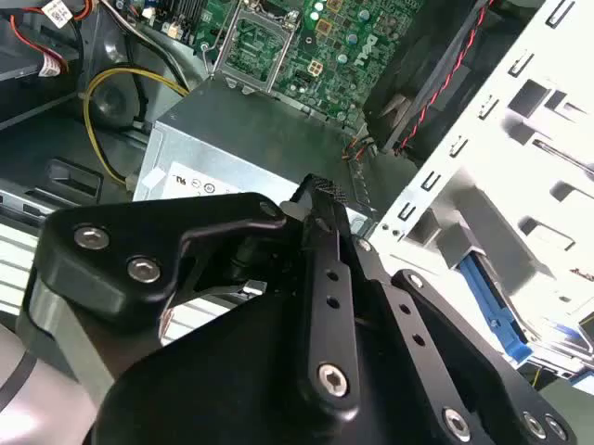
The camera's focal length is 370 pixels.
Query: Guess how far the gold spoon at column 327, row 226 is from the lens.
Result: I don't see a gold spoon.
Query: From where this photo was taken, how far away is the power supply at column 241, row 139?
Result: 23.2 cm
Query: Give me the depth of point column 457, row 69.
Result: 17.5 cm
